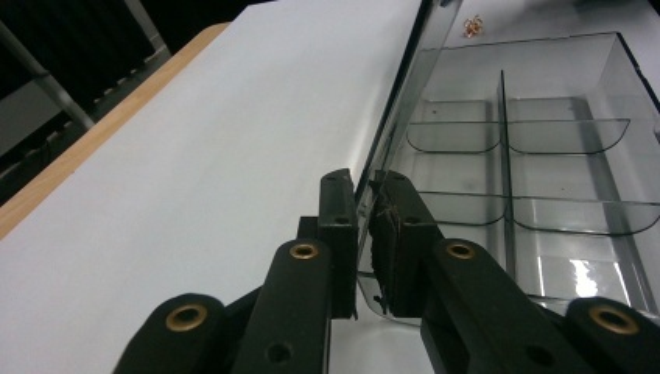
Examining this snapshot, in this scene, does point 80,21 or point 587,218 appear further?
point 80,21

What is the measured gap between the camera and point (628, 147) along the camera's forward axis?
0.595 ft

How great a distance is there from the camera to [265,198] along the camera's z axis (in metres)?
0.24

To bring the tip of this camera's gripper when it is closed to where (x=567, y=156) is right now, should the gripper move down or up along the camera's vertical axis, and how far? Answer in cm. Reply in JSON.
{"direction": "up", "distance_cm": 2.6}

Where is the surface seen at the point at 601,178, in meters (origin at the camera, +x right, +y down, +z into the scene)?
(0.150, -0.005, 0.185)

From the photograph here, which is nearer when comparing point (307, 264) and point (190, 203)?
point (307, 264)

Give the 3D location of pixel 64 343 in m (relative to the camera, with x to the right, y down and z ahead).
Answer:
(-0.157, 0.092, 0.198)

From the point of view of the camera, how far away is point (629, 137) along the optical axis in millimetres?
177

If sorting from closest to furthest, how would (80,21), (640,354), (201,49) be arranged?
1. (640,354)
2. (201,49)
3. (80,21)

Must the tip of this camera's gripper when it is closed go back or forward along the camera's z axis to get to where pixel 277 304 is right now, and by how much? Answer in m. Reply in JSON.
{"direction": "back", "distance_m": 0.055}

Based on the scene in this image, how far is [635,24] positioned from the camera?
278 millimetres

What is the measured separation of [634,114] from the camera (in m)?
0.17

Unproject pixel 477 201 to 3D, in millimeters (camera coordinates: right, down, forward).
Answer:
(83, 8, 191)

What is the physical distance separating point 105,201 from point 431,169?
0.876ft

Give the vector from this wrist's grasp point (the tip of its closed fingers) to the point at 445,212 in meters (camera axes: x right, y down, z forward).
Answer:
(0.057, 0.007, 0.080)

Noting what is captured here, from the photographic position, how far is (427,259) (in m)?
0.07

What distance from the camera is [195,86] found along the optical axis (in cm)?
40.1

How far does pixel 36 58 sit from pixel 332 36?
1613mm

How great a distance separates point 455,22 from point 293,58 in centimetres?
17.9

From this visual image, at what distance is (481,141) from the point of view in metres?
0.23

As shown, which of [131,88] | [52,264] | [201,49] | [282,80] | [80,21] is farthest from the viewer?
[131,88]

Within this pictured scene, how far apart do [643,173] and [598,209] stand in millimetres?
34

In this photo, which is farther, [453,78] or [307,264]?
[453,78]

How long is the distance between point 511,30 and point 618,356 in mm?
342

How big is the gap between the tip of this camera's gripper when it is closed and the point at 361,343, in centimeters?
7.9

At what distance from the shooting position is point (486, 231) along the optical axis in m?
0.18
